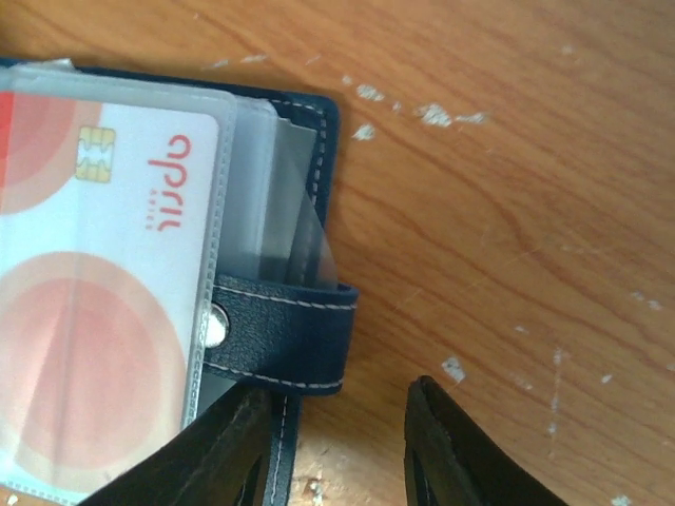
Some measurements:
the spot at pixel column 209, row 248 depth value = 8.3 centimetres.
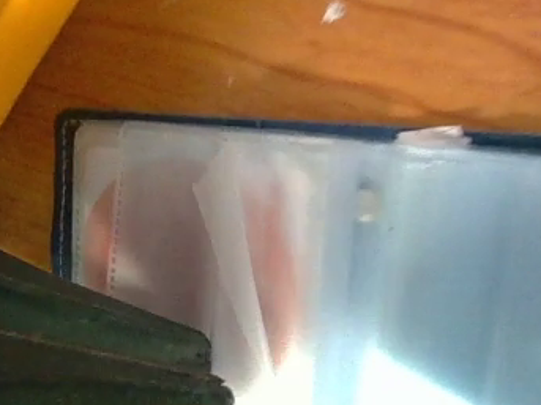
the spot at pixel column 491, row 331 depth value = 10.6 centimetres.
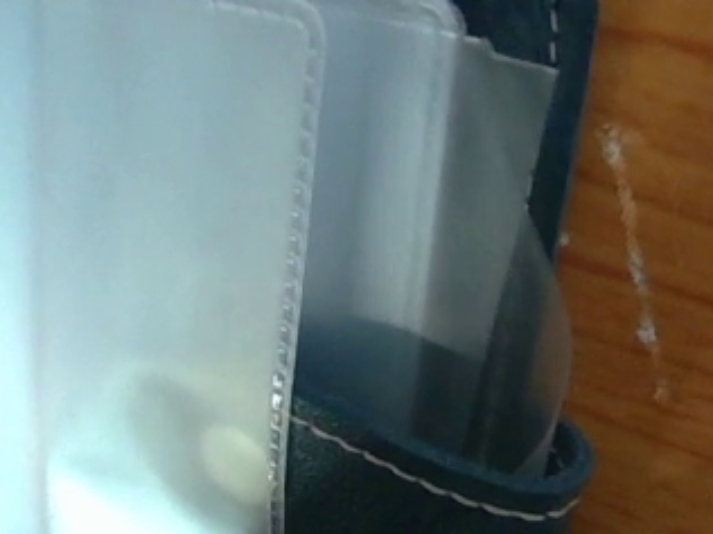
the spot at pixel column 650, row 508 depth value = 8.7 centimetres.
